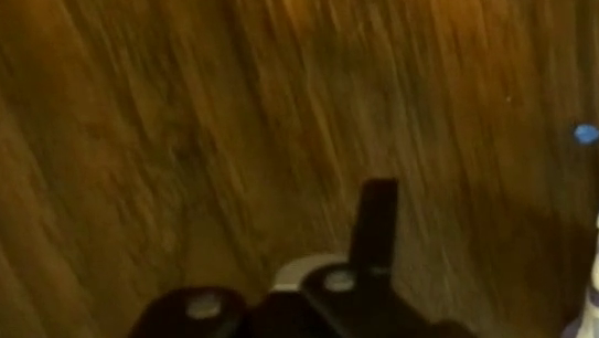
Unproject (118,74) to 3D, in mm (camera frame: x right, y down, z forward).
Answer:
(-33, -18, 155)

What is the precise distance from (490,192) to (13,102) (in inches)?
4.02

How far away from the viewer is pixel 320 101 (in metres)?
0.167

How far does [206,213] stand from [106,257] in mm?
21

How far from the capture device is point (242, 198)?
17.3 centimetres

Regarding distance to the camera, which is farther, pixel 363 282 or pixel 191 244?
pixel 191 244

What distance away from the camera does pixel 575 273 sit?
0.207 metres

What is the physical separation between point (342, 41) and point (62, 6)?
51 mm

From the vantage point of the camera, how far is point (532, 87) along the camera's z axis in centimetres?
17.8

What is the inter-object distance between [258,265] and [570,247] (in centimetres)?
8.1

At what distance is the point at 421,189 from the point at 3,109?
0.281ft

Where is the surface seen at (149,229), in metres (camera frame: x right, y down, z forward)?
(-0.029, 0.012, 0.172)

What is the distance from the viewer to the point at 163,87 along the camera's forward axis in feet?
0.520

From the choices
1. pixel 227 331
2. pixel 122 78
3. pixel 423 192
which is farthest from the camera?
pixel 423 192

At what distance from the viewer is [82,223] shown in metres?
0.167

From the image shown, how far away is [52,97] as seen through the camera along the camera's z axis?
0.155 m

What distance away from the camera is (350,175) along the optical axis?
0.177 meters

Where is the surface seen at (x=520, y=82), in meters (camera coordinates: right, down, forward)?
(0.049, -0.019, 0.176)

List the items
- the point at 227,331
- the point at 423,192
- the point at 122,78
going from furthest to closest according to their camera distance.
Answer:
the point at 423,192
the point at 122,78
the point at 227,331

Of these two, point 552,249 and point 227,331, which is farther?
point 552,249

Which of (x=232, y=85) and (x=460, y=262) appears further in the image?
(x=460, y=262)

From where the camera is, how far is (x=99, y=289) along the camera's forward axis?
0.175 m

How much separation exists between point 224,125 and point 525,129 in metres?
0.069
